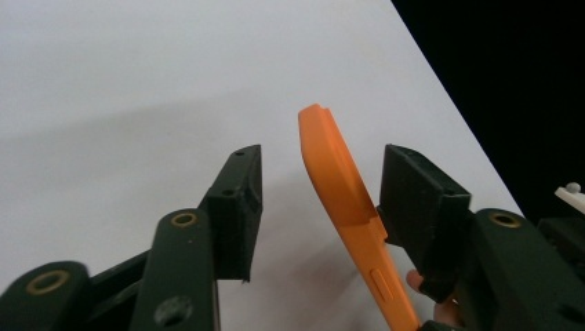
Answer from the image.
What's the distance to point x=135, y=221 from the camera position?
Depth: 6.7 inches.

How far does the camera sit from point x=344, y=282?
Looks like 9.1 inches.

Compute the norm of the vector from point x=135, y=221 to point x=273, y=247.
Straight line: 3.6 inches.

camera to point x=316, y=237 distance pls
9.2 inches from the camera.

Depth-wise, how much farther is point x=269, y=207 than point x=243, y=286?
It's 1.2 inches farther away.

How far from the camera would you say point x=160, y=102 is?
8.1 inches, roughly.

